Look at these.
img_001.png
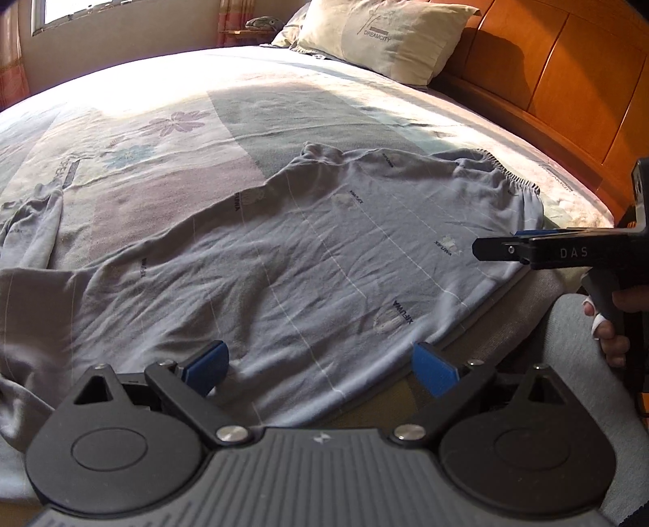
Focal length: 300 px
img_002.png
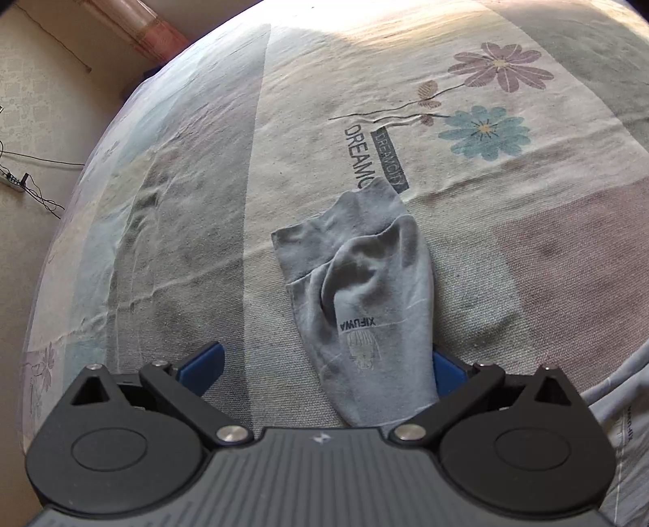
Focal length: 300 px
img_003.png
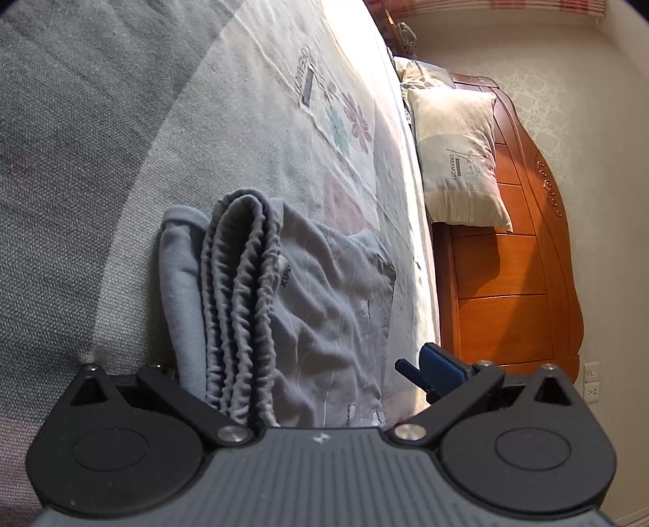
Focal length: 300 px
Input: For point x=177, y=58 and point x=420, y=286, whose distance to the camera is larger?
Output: point x=420, y=286
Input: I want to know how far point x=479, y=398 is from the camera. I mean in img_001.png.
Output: around 7.3 cm
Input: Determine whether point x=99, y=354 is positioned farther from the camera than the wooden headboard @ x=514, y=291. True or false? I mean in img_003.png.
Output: false
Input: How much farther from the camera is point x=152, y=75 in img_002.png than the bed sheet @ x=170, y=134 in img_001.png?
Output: 127.7 cm
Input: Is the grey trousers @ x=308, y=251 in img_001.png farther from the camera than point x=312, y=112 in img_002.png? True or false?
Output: false
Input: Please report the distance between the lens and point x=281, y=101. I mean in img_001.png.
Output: around 45.3 cm
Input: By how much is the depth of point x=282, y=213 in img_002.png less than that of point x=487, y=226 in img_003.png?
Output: 78.2 cm
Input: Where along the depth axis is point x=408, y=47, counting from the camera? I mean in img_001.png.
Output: around 66.9 cm
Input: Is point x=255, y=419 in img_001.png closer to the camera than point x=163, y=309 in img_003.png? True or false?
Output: false
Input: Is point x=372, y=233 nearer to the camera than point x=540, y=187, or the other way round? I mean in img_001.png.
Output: point x=372, y=233
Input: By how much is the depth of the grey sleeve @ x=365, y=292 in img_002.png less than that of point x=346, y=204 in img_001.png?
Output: 9.3 cm
